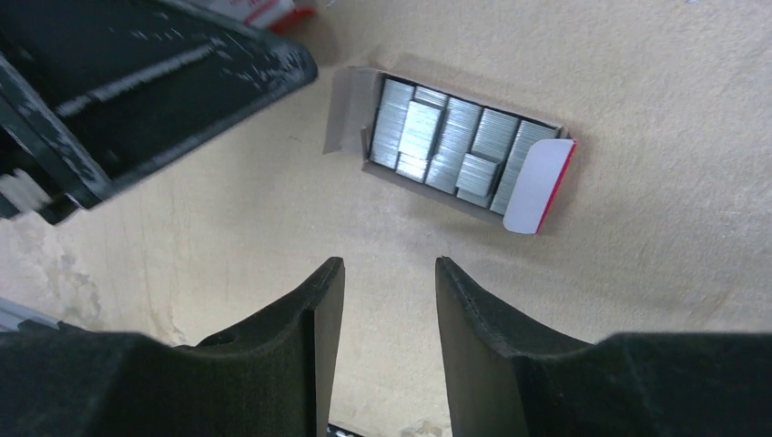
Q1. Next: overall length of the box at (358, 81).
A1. It's about 0.093 m long.

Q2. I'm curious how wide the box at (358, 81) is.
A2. My estimate is 0.045 m.

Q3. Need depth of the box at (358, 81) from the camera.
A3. 0.155 m from the camera.

